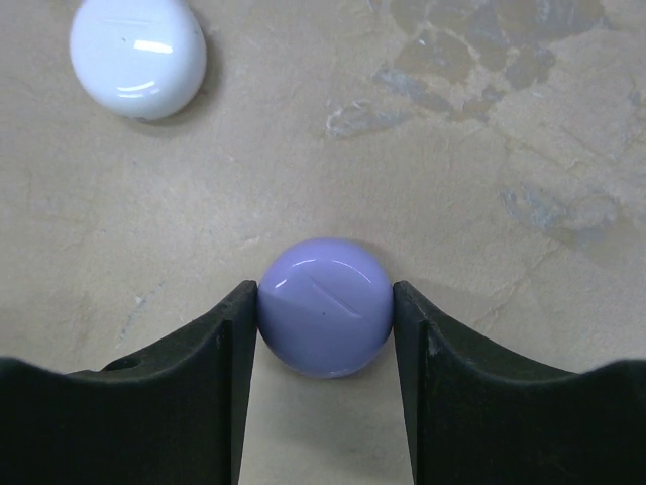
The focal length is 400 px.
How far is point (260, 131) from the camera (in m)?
0.160
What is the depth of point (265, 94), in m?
0.159
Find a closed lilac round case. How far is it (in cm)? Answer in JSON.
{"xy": [325, 307], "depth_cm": 13.4}
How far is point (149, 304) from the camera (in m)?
0.166
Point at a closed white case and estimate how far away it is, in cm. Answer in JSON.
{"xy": [137, 57], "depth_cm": 14.0}
